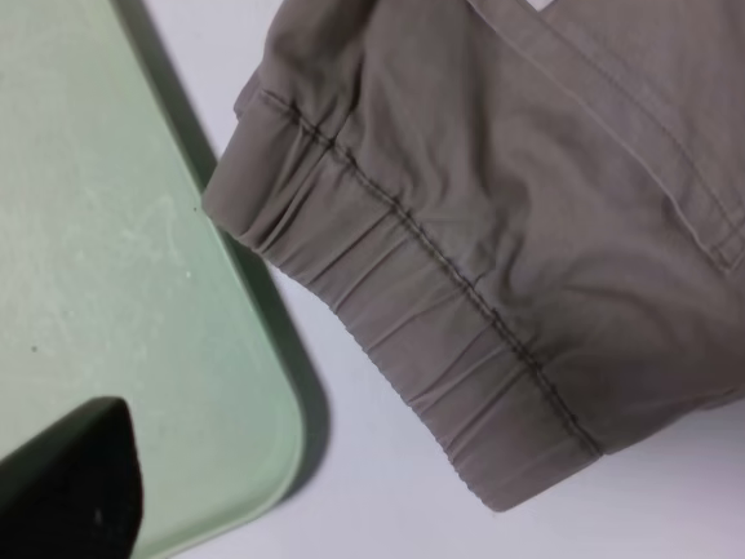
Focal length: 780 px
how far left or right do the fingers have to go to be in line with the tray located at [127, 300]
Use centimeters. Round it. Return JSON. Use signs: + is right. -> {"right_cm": -11}
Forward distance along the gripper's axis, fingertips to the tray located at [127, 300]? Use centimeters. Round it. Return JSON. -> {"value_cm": 16}
